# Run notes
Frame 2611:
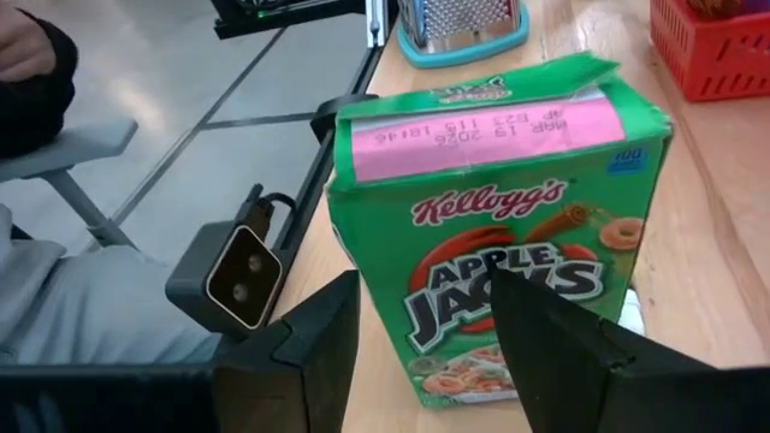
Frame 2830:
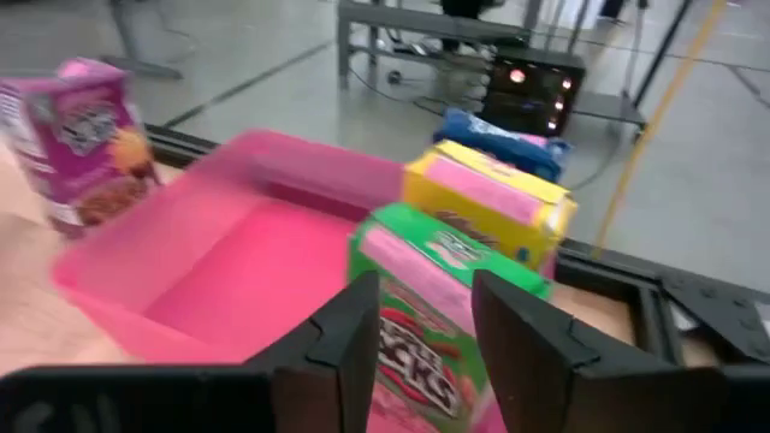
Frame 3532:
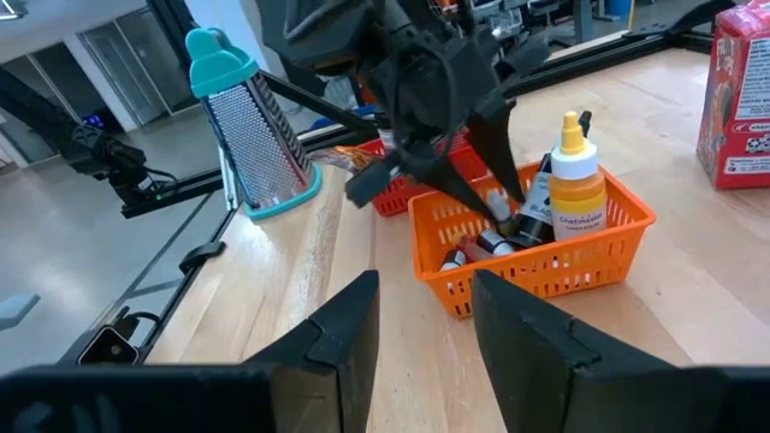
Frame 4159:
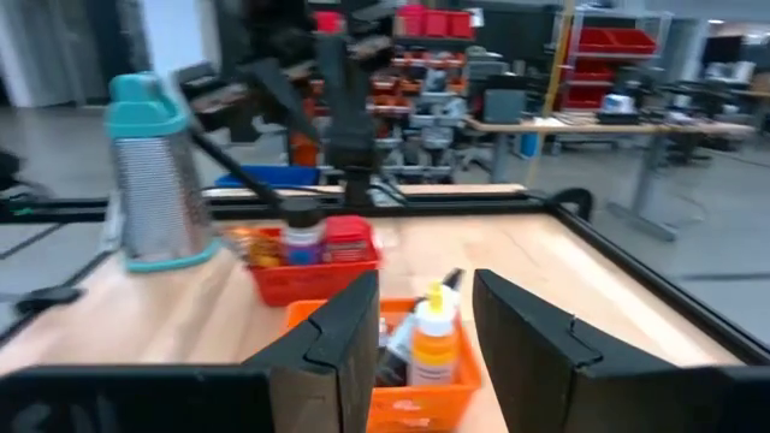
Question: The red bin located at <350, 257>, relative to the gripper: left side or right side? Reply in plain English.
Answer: For the red bin located at <350, 257>, it's left.

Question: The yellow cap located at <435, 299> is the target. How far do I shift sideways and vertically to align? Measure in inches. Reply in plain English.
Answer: Go 0.9 inches to the right and 3.9 inches down.

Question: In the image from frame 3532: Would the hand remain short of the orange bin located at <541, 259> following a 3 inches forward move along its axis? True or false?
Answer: true

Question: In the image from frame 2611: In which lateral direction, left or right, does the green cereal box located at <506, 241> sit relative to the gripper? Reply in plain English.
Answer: I'd say right.

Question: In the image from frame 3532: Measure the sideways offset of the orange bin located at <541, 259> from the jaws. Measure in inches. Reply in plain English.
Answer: It comes to 3.4 inches to the right.

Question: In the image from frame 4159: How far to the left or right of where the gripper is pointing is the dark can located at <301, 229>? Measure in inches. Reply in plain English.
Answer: Approximately 4.3 inches to the left.

